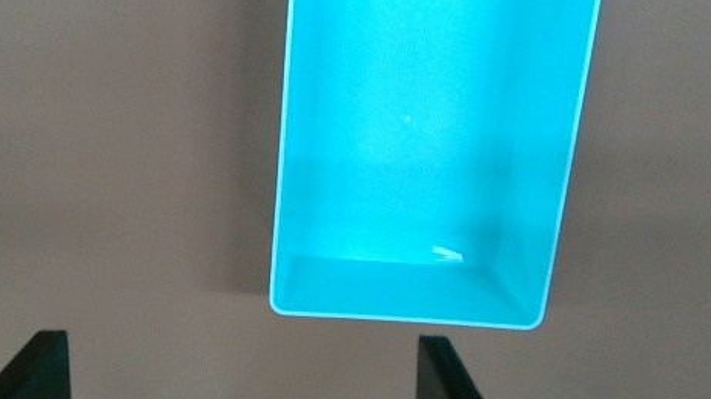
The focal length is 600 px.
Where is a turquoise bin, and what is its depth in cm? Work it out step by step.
Pixel: (439, 54)
Opposite edges: (282, 121), (573, 143)
Size in the image = sqrt((573 - 282)^2 + (143 - 121)^2) = 292 px
Actual size ≈ 25.8 cm
Distance = focal length * actual size / size in the image = 600 * 25.8 / 292 = 53.0 cm
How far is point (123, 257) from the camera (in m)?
0.609
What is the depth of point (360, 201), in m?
0.596
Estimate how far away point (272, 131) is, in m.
0.577
